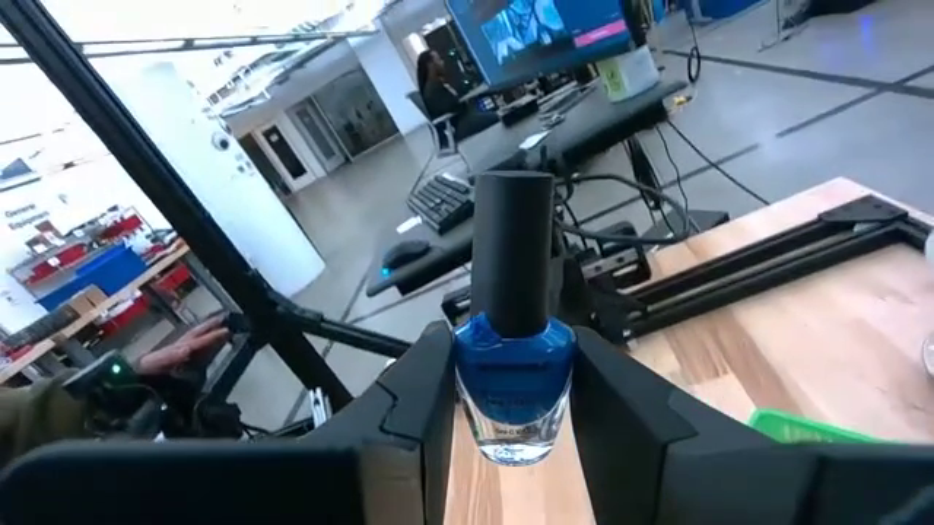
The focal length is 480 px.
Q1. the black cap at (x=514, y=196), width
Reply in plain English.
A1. Edge to edge, the black cap at (x=514, y=196) spans 1.4 centimetres.

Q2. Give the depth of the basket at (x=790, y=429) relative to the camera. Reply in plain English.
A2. The camera sees the basket at (x=790, y=429) at a depth of 35.9 centimetres.

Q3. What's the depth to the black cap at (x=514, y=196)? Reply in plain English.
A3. The depth of the black cap at (x=514, y=196) is 8.4 centimetres.

